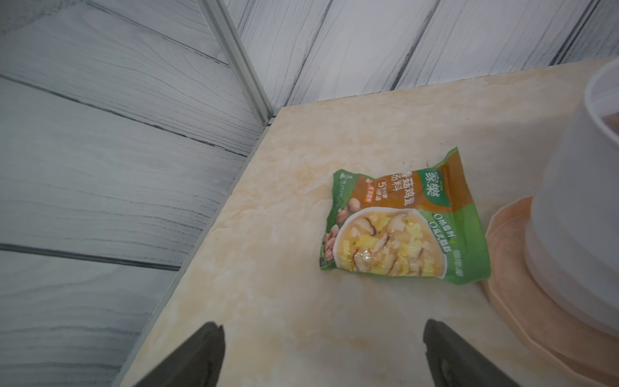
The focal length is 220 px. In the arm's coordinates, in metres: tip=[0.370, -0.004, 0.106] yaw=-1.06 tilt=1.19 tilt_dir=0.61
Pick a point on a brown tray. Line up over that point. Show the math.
Brown tray: pixel (551, 328)
Going straight down, the gripper lands at: (348, 361)
Error right in the image ≈ 0.142 m
Error up in the image ≈ 0.011 m
Image right, in the arm's axes = (cos(yaw), sin(yaw)) = (cos(-1.06), sin(-1.06)) = (0.489, -0.872)
Image up, in the arm's axes = (-sin(yaw), cos(yaw)) = (0.872, 0.489)
Move = error right * image right + error up * image up = 0.142 * (0.489, -0.872) + 0.011 * (0.872, 0.489) = (0.079, -0.118) m
New position = tip + move = (0.370, -0.004) + (0.079, -0.118) = (0.449, -0.122) m
Length of the move = sqrt(0.079^2 + (-0.118)^2) = 0.142 m
Lined up to begin with (within 0.02 m)? 0.142 >= 0.02, so no
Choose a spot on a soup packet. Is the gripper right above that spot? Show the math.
Soup packet: pixel (405, 227)
Going straight down, the gripper lands at: (348, 361)
Error right in the image ≈ 0.066 m
Error up in the image ≈ 0.093 m
Image right, in the arm's axes = (cos(yaw), sin(yaw)) = (cos(-1.06), sin(-1.06)) = (0.489, -0.872)
Image up, in the arm's axes = (-sin(yaw), cos(yaw)) = (0.872, 0.489)
Move = error right * image right + error up * image up = 0.066 * (0.489, -0.872) + 0.093 * (0.872, 0.489) = (0.113, -0.012) m
New position = tip + move = (0.370, -0.004) + (0.113, -0.012) = (0.483, -0.016) m
Length of the move = sqrt(0.113^2 + (-0.012)^2) = 0.114 m
Lined up (within 0.02 m)? 0.114 >= 0.02, so no
